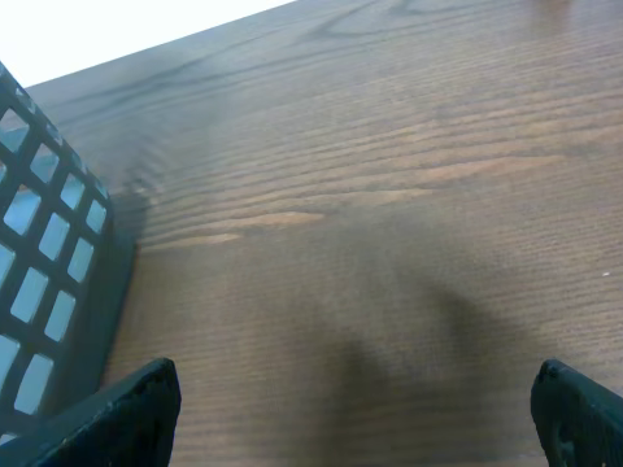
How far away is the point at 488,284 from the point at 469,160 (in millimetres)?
95

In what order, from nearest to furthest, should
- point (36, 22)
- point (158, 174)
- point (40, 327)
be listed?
point (40, 327)
point (158, 174)
point (36, 22)

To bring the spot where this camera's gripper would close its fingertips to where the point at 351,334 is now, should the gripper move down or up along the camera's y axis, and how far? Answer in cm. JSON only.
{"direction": "down", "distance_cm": 2.1}

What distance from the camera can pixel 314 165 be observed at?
0.317 meters

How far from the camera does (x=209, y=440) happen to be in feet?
0.724

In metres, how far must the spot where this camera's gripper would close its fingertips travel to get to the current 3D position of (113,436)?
0.046

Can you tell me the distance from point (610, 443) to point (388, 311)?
6.54 inches

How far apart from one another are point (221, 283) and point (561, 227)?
0.684 feet

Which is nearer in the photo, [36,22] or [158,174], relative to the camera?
[158,174]

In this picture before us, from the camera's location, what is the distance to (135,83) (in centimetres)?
48.8

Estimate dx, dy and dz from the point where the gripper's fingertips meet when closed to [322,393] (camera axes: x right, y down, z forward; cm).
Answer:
(-0.2, 4.8, 12.0)

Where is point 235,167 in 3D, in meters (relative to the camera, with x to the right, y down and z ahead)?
(-0.060, -0.052, 0.344)

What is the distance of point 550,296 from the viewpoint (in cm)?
20.4

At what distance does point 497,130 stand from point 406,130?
0.064 metres

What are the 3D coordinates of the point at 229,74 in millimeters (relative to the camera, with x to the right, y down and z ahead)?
(-83, -162, 438)

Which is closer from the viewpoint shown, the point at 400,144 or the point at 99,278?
the point at 99,278

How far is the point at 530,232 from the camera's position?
228 millimetres

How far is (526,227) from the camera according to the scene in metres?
0.231

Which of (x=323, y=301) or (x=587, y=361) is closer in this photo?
(x=587, y=361)

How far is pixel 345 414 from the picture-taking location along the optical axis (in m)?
0.205

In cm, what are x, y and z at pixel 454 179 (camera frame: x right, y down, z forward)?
(9.4, -3.5, 26.7)

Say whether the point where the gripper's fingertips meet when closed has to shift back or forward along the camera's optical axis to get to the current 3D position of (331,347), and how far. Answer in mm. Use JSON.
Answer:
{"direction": "forward", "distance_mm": 133}

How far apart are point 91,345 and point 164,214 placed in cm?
11.6

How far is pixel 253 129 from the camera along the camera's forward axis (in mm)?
368

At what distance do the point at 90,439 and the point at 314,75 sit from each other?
36.5cm

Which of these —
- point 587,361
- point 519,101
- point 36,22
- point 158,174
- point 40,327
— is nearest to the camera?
point 587,361

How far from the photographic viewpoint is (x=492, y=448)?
0.576 ft
